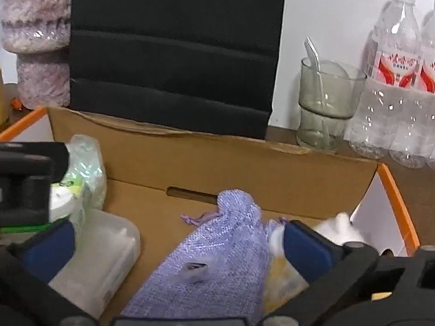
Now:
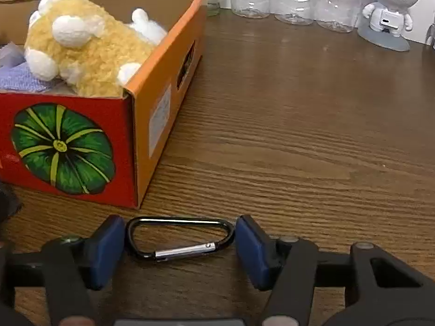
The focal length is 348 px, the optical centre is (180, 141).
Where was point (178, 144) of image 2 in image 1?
out of view
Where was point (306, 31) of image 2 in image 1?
[423, 180]
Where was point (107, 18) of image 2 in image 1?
hidden
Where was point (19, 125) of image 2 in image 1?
out of view
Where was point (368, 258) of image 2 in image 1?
on the gripper
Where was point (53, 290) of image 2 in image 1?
on the gripper
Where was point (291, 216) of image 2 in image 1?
out of view
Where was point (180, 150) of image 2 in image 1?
out of view
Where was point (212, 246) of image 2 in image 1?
out of view
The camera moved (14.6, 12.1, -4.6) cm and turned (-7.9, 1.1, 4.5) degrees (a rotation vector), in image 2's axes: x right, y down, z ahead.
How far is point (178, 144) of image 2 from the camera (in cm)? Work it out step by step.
Same point in image 1: out of view, so can't triangulate
Estimated depth ~ 23.4 cm
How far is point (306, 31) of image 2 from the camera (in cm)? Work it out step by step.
Same point in image 1: (423, 180)
Lens distortion: too large to triangulate
Estimated depth ~ 43.1 cm
